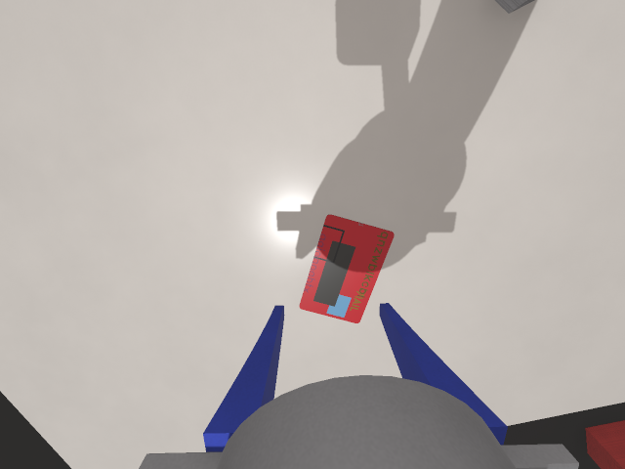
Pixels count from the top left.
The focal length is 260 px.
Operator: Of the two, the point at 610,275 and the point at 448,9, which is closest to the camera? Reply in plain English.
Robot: Closer: the point at 448,9
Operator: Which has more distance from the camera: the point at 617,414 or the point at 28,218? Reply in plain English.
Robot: The point at 617,414 is further away.
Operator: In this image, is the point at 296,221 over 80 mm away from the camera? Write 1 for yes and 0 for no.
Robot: 1
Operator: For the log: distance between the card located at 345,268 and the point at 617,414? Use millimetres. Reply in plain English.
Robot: Just about 1987 mm.
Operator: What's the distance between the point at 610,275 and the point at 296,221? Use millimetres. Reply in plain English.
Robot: About 247 mm, straight-line.
